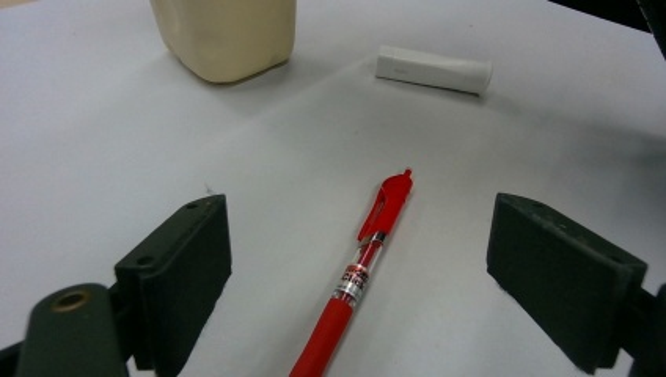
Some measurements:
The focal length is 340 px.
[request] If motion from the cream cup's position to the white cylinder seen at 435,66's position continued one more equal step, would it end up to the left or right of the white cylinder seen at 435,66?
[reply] right
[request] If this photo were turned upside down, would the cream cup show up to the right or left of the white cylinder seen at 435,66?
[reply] right
